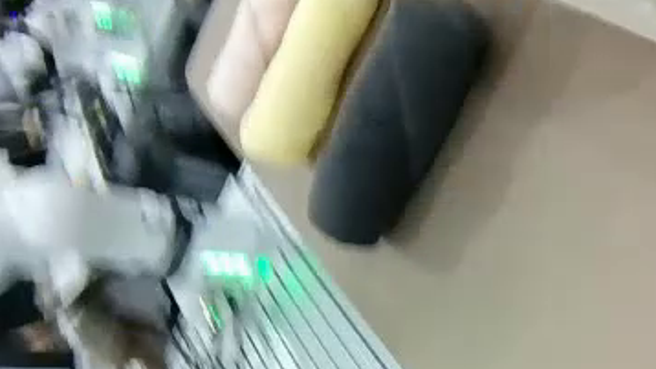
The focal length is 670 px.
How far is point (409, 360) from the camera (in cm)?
54.4
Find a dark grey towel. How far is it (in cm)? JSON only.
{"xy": [418, 70], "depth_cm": 49.4}
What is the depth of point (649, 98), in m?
0.41
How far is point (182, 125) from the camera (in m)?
2.00
